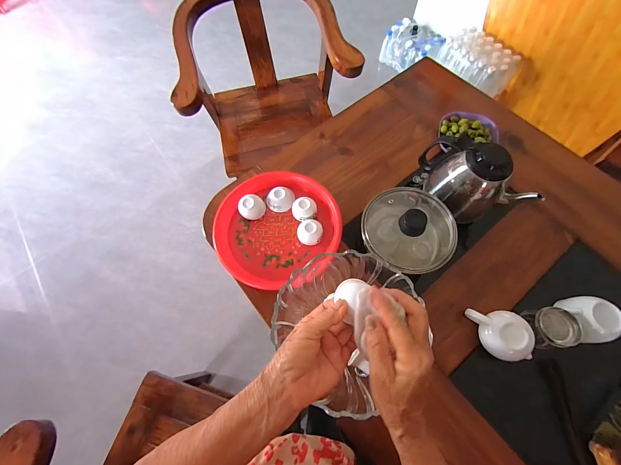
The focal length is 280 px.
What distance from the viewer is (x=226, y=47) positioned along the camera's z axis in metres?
1.876

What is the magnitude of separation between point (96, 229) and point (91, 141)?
21.92 inches

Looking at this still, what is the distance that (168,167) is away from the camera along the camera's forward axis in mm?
1586

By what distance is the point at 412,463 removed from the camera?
259mm

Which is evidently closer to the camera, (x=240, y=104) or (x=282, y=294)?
(x=282, y=294)

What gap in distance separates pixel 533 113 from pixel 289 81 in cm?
117.8

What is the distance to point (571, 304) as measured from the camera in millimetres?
474

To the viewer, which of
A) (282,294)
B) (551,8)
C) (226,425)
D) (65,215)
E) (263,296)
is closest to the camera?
(226,425)

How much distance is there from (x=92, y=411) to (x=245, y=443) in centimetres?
136.0

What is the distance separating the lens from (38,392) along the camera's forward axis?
121.7cm

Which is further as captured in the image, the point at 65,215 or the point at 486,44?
the point at 65,215

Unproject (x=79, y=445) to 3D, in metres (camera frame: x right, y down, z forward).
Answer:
(-0.936, 0.862, 1.116)

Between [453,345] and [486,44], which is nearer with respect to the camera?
[453,345]

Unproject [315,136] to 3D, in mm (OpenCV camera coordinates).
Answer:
(11, -236, 681)

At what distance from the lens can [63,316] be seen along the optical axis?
122.5cm

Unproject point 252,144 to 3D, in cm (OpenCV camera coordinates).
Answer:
(-23.4, -35.4, 111.1)

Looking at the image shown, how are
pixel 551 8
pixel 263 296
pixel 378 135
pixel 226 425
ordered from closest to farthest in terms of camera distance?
pixel 226 425 < pixel 263 296 < pixel 378 135 < pixel 551 8

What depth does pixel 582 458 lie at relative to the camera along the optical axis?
428 mm

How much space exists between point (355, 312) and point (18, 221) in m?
2.026

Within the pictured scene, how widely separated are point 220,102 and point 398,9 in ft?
4.979

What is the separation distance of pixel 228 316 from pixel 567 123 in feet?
5.713

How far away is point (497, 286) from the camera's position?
1.720 feet

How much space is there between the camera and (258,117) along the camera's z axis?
1164 millimetres
